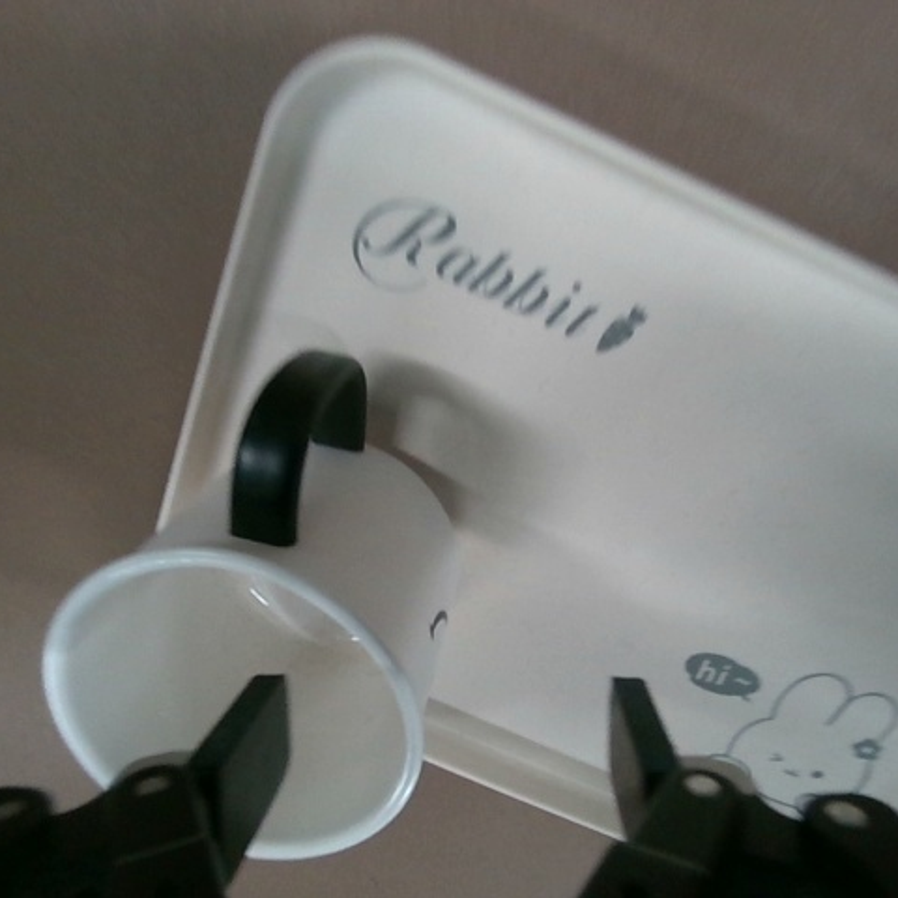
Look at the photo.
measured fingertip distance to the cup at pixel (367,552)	47mm
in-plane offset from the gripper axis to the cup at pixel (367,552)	left 21mm, up 36mm
